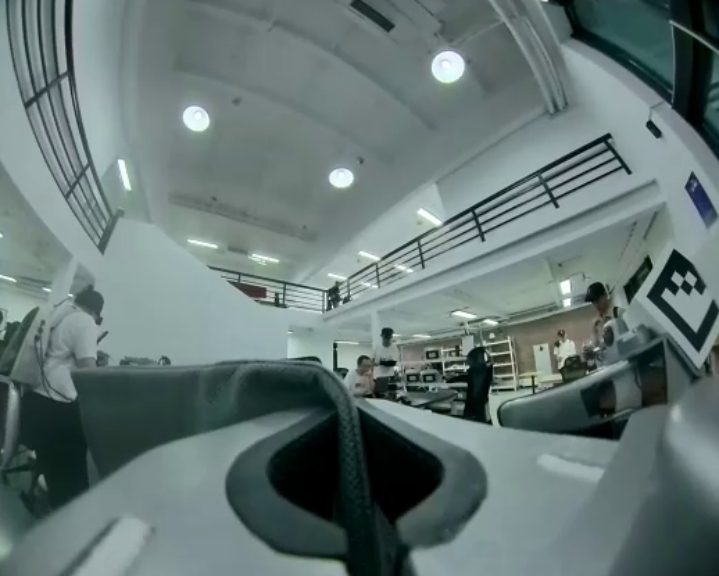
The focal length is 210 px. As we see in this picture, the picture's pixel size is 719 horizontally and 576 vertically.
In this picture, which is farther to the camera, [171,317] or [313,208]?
[313,208]

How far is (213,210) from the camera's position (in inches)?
218.26

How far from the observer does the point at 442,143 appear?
12.558 feet

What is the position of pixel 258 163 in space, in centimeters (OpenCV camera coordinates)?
(-242.6, -311.2, 441.0)

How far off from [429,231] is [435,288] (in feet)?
4.010

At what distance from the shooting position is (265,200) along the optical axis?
553.6cm

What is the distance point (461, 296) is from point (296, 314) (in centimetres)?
424.7

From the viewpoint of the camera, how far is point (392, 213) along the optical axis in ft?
16.224

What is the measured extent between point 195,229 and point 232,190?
2569mm

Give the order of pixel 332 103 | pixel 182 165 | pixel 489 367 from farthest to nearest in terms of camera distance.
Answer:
pixel 182 165, pixel 332 103, pixel 489 367

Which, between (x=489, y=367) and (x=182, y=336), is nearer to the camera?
(x=489, y=367)

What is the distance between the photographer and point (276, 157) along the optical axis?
4361mm

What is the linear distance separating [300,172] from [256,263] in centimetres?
451.5

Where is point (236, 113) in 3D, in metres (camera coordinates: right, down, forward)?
(-2.466, -3.676, 3.208)

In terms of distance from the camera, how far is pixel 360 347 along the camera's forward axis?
22.627ft

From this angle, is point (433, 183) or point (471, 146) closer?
point (471, 146)

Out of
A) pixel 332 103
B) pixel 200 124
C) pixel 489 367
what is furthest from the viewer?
pixel 332 103

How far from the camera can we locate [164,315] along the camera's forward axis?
2.626m

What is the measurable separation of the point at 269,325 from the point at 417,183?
14.128 feet

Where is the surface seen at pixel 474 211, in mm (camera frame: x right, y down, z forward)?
(1954, -1304, 3266)

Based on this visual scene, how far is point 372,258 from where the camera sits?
781.1 cm

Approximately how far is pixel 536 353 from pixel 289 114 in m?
8.900

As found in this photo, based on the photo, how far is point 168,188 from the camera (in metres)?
4.447
